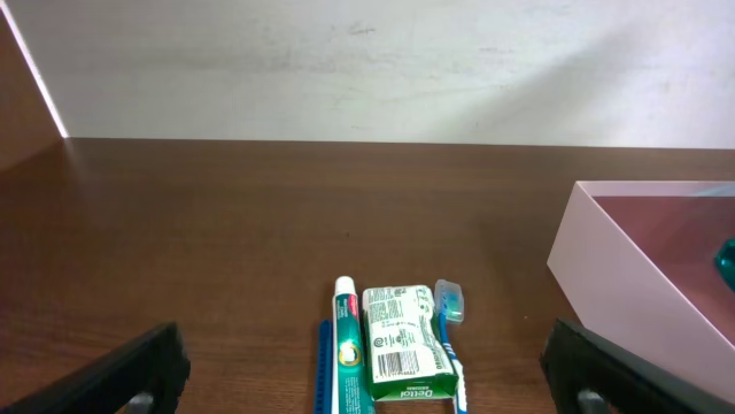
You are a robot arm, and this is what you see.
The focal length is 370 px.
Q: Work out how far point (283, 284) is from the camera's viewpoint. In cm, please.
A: About 34.5cm.
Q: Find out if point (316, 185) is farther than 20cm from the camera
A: Yes.
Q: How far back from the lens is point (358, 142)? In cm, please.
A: About 62.6cm.
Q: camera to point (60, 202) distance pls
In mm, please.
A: About 463mm.
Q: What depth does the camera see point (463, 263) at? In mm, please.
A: About 371mm.
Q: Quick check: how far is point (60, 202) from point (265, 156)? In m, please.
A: About 0.265m.
